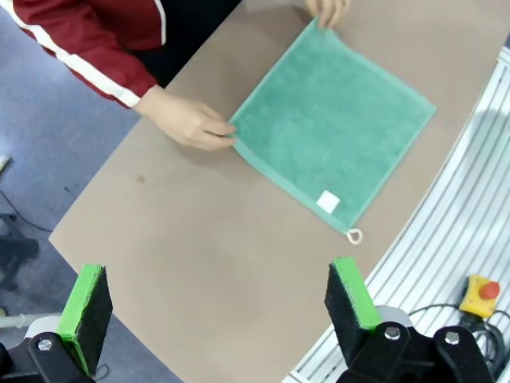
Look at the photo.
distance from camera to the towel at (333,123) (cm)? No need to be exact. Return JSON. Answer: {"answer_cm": 76}
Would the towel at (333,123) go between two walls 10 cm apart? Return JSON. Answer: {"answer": false}
